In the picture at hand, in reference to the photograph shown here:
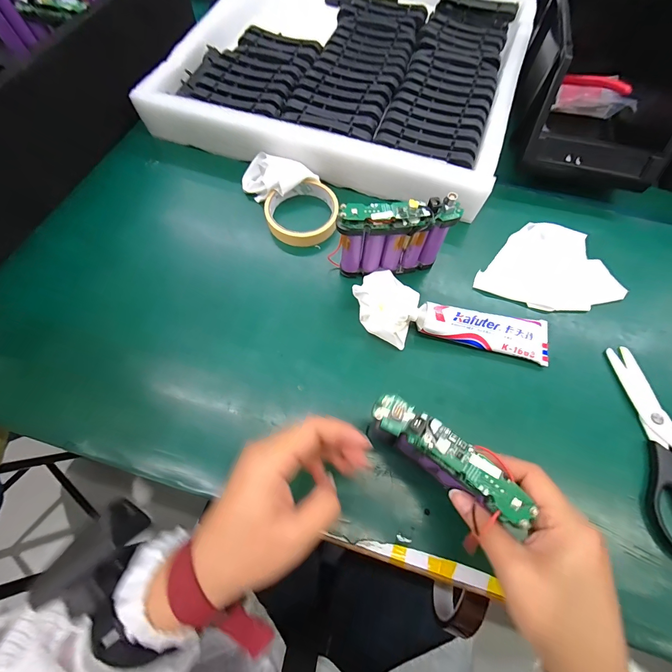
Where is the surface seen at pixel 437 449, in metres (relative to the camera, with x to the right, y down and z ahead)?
(0.067, 0.075, 0.220)

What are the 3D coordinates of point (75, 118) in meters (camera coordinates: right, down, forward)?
(-0.317, -0.265, 0.406)

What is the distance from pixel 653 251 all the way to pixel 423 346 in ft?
1.05

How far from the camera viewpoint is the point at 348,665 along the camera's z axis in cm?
34.4

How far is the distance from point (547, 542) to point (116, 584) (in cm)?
25.7

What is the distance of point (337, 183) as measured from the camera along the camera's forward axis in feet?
1.40

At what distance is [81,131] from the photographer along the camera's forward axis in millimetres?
417

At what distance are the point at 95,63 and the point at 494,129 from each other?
0.48 metres

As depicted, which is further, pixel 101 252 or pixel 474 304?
pixel 101 252

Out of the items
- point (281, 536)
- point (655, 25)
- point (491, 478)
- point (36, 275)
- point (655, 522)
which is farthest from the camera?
point (655, 25)

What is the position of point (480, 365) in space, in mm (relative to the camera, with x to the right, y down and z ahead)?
(149, 31, 345)

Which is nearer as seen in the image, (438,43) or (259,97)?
(259,97)

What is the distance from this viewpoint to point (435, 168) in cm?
38.5

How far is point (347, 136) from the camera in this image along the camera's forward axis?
40.1 cm

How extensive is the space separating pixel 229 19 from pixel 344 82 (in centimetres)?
21.7

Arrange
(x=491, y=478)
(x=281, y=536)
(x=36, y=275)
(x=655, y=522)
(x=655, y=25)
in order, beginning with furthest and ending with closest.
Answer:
(x=655, y=25) > (x=36, y=275) > (x=655, y=522) > (x=491, y=478) > (x=281, y=536)

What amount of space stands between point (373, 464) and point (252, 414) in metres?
0.12

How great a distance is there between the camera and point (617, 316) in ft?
1.21

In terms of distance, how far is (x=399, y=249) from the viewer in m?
0.34

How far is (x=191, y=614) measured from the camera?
19.1cm

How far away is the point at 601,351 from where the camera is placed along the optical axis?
349 millimetres

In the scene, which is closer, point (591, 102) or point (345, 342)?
point (345, 342)

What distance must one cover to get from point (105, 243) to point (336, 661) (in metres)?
0.56
